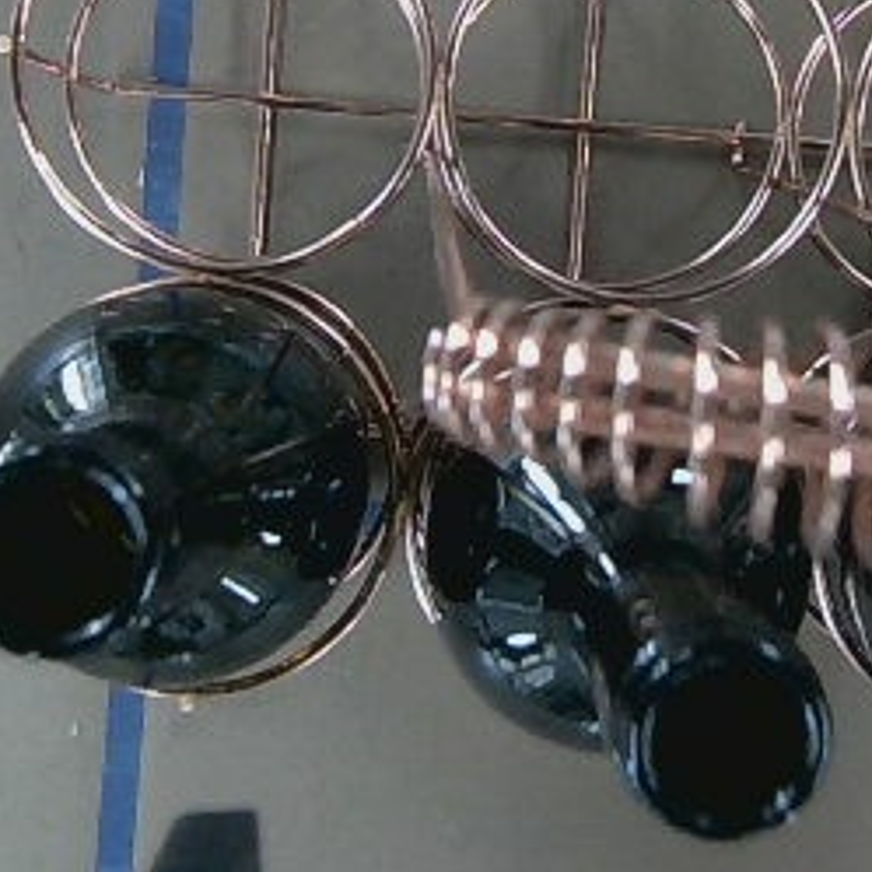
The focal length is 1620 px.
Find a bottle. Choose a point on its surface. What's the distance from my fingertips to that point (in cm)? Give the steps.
Where the fingertips would meet: at (680, 856), depth ≈ 16.0 cm
Bottle: at (96, 502), depth ≈ 19.1 cm
Ahead = object depth - fingertip depth = 19.1 - 16.0 = 3.1 cm
Right of the fingertips ≈ -6.7 cm
Down from the fingertips ≈ -3.0 cm
Straight-line distance = sqrt(ahead^2 + right^2 + down^2) = sqrt(3.1^2 + (-6.7)^2 + (-3.0)^2) = 8.0 cm
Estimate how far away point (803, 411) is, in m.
0.131
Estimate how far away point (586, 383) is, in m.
0.132
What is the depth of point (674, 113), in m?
0.448
